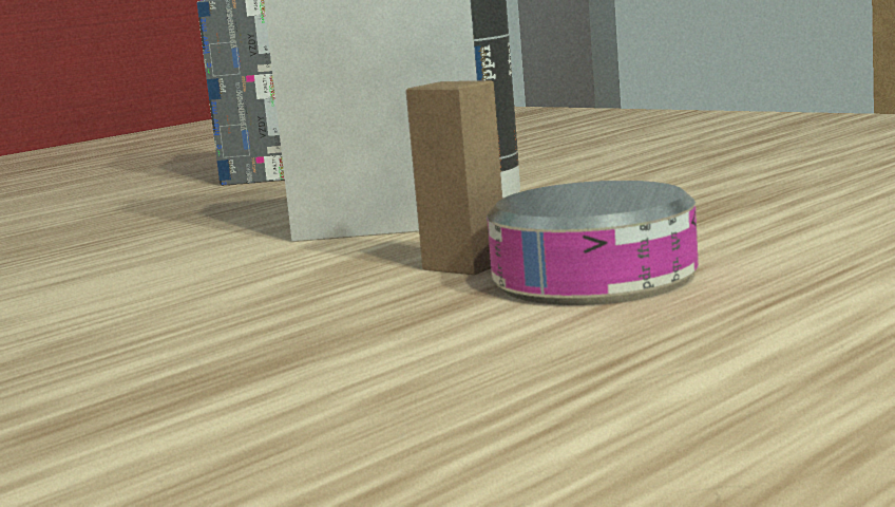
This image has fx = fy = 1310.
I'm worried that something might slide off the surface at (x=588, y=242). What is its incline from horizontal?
90°
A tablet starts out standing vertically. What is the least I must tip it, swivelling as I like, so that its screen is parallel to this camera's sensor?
13°
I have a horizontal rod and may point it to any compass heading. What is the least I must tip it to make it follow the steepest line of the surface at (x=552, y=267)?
90°
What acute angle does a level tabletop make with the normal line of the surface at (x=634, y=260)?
0°
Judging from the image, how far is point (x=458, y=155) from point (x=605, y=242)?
4 inches
